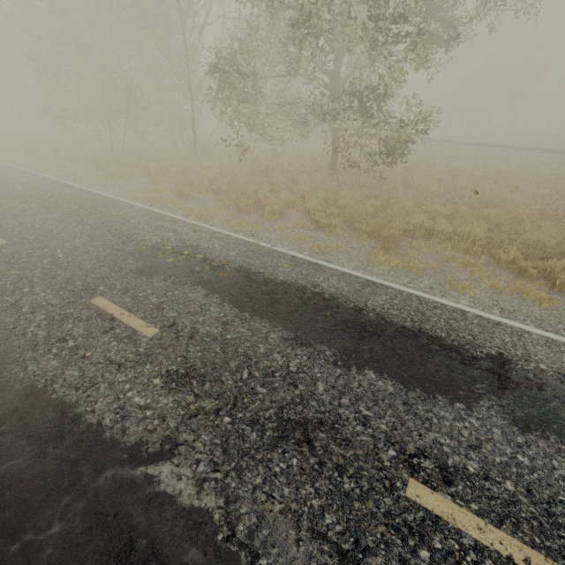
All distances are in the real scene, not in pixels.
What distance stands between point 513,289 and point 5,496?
811 centimetres

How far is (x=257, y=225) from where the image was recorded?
326 inches

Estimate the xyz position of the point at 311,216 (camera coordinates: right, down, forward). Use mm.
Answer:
(909, -2084, 8953)

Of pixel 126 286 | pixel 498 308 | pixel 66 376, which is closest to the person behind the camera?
pixel 66 376

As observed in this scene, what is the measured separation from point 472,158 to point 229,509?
992 inches

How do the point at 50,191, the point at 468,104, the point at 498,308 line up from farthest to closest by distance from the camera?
the point at 468,104 > the point at 50,191 > the point at 498,308

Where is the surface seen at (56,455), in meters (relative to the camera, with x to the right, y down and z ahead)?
(-2.14, 1.63, 2.67)

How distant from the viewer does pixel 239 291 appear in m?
5.05

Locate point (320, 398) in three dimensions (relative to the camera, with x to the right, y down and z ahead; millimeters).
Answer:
(436, 1350, 3285)

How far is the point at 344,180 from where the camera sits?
13.1 metres

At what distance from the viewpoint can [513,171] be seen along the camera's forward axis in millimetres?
15672

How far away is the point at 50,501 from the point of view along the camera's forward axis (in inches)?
93.5

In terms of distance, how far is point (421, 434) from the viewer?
2.98 meters

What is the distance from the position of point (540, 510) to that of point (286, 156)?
665 inches

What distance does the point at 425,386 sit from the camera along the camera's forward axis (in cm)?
351

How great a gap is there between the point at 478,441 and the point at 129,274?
5789mm

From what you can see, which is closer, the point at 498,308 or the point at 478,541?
the point at 478,541

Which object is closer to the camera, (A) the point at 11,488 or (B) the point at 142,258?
(A) the point at 11,488

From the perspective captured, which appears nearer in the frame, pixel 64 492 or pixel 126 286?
pixel 64 492

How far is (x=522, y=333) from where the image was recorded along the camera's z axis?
4.59 m

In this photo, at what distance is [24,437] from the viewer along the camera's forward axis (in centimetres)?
280

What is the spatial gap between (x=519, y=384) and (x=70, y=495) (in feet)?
16.5
